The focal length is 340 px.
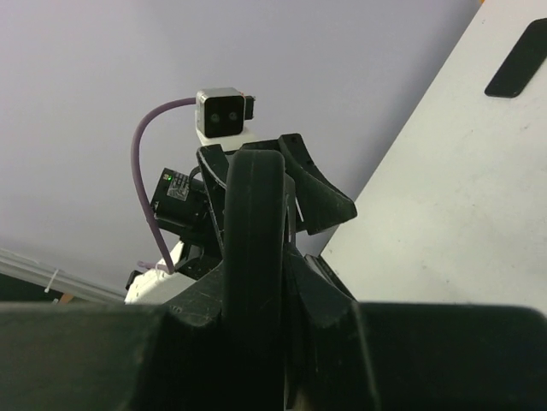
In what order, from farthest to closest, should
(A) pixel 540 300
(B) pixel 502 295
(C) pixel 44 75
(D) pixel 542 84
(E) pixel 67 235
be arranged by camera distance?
1. (E) pixel 67 235
2. (C) pixel 44 75
3. (D) pixel 542 84
4. (B) pixel 502 295
5. (A) pixel 540 300

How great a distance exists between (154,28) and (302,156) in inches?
20.02

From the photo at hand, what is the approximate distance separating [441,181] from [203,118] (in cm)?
50.0

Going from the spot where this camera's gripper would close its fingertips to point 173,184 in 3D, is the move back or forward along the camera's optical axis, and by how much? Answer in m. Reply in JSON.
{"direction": "forward", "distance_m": 0.209}

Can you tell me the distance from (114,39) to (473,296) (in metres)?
0.756

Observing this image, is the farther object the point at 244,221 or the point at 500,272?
the point at 500,272

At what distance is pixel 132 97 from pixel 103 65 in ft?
0.245

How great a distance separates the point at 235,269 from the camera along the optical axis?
0.256ft

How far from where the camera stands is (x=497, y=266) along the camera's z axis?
475 millimetres

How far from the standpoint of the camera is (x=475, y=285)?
49.1 centimetres

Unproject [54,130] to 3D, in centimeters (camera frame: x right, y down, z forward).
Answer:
(-42.8, -14.5, 65.5)

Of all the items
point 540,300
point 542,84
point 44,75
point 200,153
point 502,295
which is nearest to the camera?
point 200,153

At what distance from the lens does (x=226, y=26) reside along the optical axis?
673 mm

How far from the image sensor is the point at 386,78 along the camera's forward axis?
79.6 cm

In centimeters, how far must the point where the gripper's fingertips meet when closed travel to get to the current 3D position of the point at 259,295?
7.2

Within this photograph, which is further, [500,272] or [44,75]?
[44,75]

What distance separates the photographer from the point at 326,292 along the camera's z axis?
88 millimetres

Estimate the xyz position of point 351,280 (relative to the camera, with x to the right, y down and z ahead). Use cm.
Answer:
(17.3, 16.4, 72.6)

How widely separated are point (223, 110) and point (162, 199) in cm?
11.3

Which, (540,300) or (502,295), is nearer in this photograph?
(540,300)

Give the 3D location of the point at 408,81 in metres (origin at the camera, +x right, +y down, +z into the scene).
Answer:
(0.332, -0.298, 0.813)

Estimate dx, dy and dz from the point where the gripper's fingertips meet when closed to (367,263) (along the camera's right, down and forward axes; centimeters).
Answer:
(20.3, 10.5, 55.8)

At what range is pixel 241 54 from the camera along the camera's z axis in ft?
2.289

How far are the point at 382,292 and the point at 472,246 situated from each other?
18.6cm

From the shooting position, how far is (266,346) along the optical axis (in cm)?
7.6

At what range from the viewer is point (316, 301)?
81 mm

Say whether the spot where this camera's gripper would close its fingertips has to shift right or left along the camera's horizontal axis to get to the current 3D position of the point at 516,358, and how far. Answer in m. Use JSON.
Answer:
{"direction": "right", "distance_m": 0.026}
